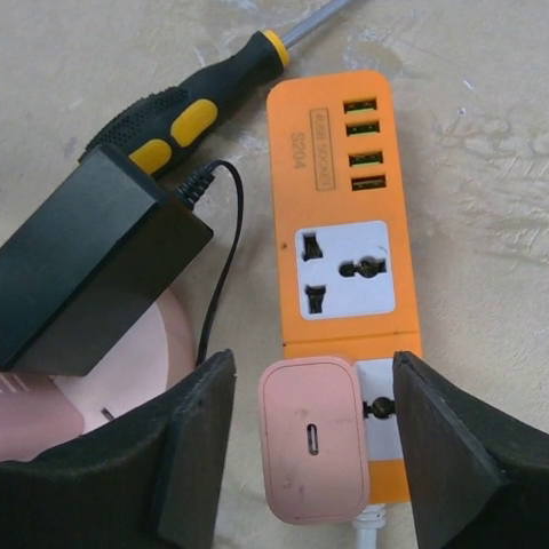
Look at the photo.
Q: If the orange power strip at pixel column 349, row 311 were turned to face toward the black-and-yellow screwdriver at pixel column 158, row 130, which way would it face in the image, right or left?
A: left
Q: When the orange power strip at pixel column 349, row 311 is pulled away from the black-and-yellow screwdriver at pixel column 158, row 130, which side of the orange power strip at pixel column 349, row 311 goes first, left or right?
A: right
